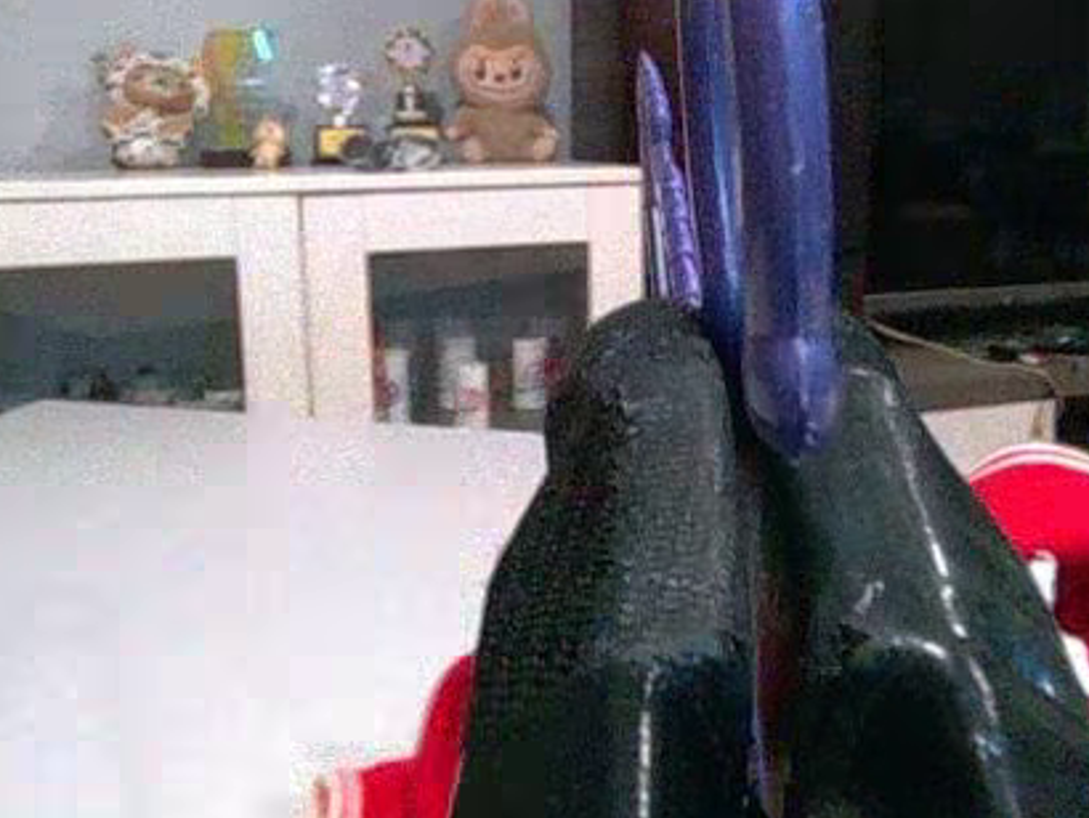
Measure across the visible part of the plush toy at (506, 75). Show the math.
Real size ~ 11.9 cm
Endpoints: (455, 75), (548, 75)
Size in pixels = 548 - 455 = 93 px
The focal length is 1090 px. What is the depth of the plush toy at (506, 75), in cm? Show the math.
Depth = focal length * real size / size in pixels = 1090 * 11.9 / 93 = 139.5 cm
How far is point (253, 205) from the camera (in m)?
1.064
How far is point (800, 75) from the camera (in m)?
0.066
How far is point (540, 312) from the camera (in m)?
1.199
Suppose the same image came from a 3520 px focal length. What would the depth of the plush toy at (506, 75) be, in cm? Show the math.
Depth = focal length * real size / size in pixels = 3520 * 11.9 / 93 = 450.4 cm
